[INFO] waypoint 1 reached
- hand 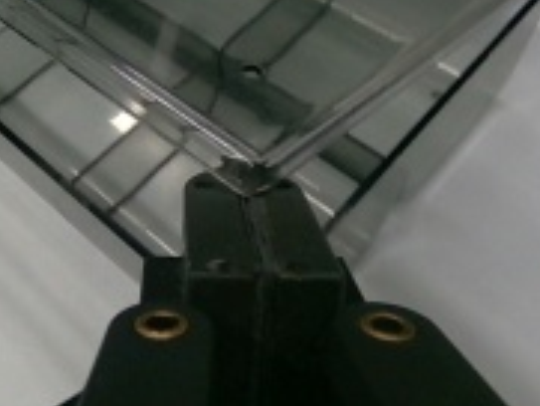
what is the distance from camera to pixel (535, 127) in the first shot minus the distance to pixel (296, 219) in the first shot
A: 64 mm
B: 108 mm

B

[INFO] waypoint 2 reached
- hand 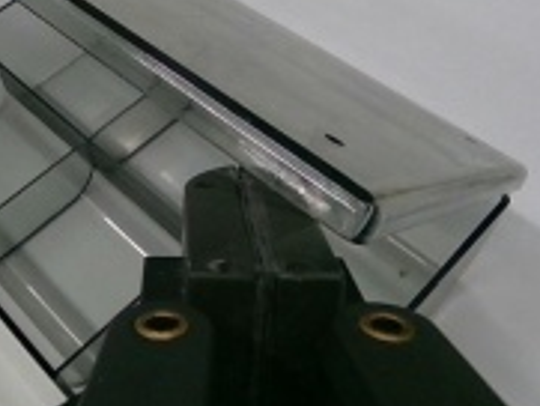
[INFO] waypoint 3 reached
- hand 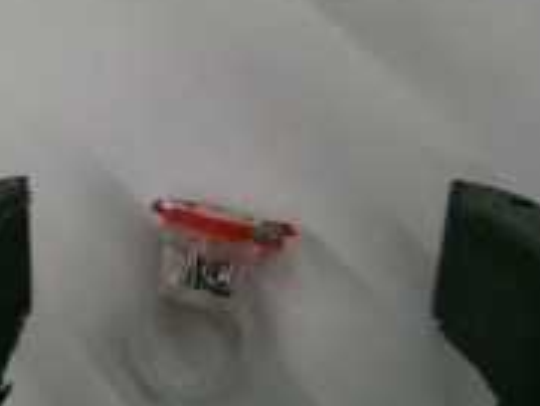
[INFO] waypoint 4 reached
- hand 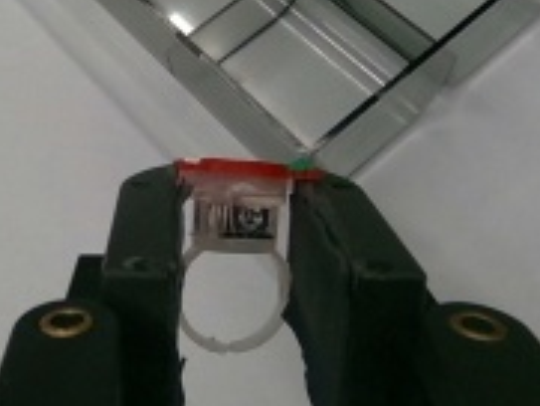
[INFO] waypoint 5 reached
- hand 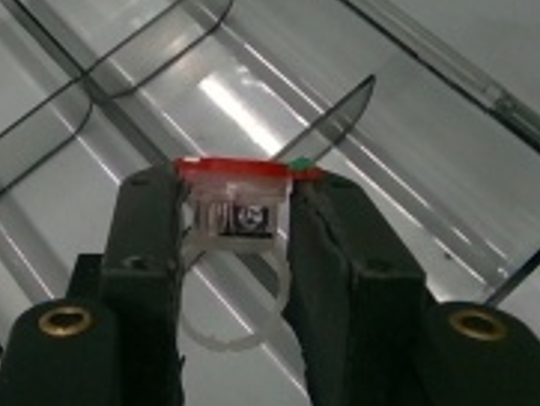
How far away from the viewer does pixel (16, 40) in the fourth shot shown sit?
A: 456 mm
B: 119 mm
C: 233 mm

C

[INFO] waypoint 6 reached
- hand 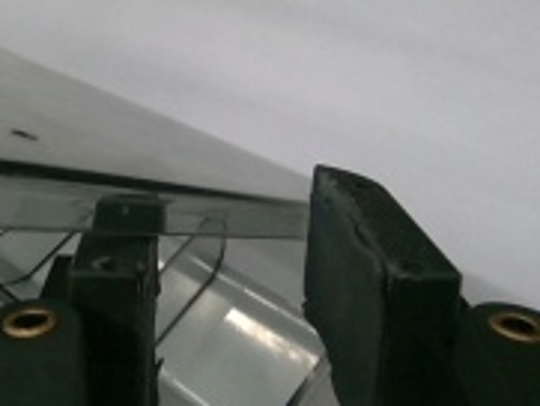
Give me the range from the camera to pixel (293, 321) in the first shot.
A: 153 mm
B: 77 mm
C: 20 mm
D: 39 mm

B

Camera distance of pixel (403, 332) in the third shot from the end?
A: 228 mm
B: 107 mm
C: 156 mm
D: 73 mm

D

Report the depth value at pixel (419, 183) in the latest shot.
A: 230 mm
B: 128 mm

A

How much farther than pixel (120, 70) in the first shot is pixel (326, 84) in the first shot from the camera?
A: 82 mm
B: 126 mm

A

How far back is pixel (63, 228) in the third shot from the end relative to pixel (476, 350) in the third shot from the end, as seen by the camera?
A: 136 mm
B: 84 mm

A

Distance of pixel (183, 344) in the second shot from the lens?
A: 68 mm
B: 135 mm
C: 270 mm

A

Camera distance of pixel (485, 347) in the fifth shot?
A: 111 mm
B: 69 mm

B

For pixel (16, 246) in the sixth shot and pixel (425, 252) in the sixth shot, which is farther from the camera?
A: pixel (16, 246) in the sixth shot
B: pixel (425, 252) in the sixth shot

A

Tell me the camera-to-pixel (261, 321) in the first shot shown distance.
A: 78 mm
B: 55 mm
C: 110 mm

A

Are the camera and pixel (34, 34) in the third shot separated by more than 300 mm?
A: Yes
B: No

B

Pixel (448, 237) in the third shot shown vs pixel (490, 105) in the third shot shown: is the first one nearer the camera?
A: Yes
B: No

A

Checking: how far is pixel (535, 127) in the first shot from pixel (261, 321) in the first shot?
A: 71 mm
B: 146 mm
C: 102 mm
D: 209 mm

B

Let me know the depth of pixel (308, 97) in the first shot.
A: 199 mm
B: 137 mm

A

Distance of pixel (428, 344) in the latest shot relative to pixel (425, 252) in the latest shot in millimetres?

10 mm

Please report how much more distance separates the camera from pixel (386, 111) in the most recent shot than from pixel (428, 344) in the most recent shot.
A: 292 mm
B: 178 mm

B

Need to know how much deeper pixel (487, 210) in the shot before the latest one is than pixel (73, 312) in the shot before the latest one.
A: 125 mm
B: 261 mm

A

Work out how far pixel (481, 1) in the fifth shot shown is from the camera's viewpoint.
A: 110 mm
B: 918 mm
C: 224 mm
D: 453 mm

C

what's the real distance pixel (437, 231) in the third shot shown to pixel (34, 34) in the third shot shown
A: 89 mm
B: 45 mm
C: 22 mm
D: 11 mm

A

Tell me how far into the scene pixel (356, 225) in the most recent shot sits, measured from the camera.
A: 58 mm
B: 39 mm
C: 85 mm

C

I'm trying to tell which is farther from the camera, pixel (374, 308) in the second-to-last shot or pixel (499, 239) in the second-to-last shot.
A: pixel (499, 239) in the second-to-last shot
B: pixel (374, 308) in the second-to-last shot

A

